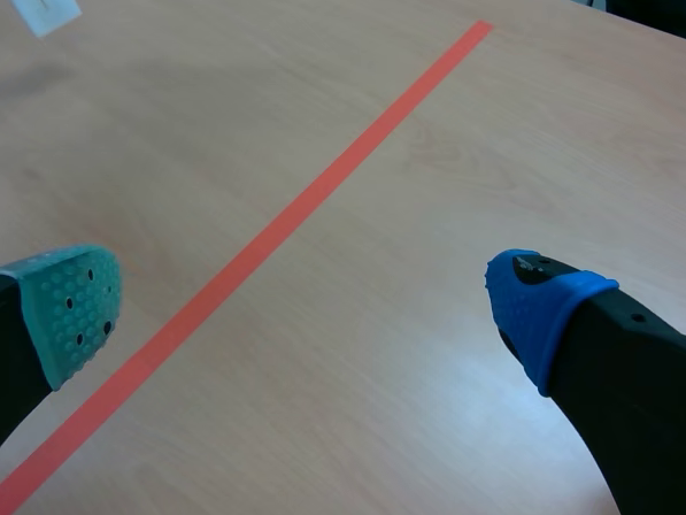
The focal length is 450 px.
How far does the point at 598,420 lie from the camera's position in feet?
0.26

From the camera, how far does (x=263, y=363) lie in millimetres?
306

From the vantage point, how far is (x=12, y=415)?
0.274 feet

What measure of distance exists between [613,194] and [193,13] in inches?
19.04

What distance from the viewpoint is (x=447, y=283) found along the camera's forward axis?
0.34 meters

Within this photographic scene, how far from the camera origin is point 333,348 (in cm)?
31.1

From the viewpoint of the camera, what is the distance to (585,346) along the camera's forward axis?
3.19 inches

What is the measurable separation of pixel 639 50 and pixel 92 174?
0.56m

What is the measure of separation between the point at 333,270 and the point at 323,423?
11.1 cm

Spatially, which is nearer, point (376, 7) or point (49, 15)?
point (49, 15)

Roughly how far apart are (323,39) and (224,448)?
1.357 ft

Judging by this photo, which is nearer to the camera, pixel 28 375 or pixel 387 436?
pixel 28 375

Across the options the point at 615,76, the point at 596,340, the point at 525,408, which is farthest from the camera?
the point at 615,76

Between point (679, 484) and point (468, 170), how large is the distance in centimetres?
34.9

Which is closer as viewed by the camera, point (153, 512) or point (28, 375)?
point (28, 375)

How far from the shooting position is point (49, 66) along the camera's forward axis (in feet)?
1.55

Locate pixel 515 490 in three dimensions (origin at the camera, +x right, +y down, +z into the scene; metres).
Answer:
(0.103, 0.139, 0.265)

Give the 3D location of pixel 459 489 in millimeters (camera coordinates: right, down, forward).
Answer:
(69, 138, 266)

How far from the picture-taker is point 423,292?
33.1 centimetres

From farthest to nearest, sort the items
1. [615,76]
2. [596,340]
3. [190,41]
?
[190,41], [615,76], [596,340]

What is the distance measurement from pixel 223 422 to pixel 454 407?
149 millimetres

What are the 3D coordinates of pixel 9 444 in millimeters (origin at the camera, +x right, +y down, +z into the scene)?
(-211, 118, 283)

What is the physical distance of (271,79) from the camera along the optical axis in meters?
0.45
